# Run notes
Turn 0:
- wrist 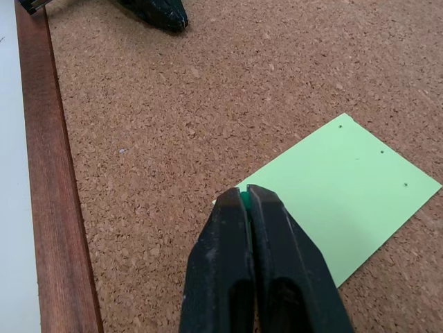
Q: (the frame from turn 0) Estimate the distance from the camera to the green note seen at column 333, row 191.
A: 11.0 cm
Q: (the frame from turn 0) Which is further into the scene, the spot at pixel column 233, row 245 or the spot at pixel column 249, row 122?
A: the spot at pixel column 249, row 122
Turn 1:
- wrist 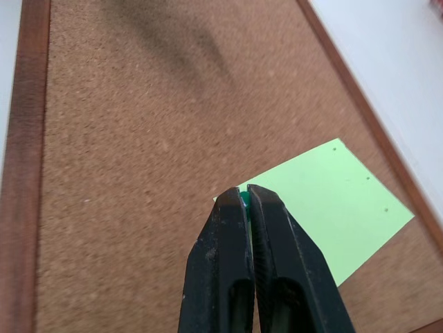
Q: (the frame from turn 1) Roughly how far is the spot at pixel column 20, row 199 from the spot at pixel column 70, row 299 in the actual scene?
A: 5.8 cm
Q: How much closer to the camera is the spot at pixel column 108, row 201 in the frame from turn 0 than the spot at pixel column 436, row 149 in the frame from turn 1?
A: 17.7 cm
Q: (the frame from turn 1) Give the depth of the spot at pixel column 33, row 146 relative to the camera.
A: 15.3 cm
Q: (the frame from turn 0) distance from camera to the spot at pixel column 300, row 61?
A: 14.6 cm
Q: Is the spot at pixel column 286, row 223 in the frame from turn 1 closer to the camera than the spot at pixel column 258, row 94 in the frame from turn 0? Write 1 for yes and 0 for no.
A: 1
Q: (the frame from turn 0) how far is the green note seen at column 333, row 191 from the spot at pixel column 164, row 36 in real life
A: 12.9 cm
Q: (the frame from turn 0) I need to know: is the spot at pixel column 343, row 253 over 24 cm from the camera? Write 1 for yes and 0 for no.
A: 0
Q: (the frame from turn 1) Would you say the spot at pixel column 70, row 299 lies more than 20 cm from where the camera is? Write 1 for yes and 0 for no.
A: 0
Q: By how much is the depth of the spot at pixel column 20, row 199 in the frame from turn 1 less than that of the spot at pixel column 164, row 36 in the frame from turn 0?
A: 2.2 cm
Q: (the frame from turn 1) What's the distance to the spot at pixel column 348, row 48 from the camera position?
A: 33.1 cm
